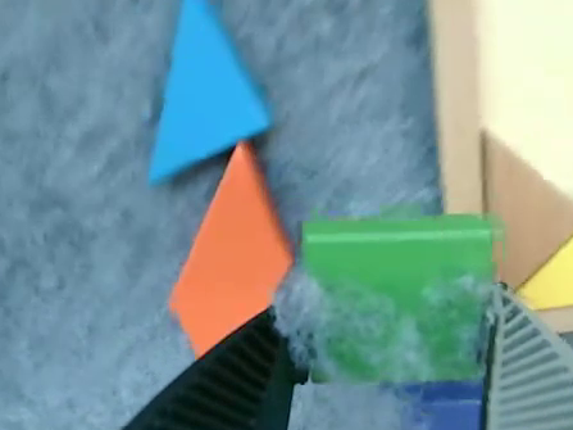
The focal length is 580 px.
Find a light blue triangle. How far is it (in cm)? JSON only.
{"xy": [214, 111], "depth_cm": 13.3}
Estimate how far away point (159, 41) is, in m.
0.135
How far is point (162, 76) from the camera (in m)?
0.138
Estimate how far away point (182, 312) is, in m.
0.155
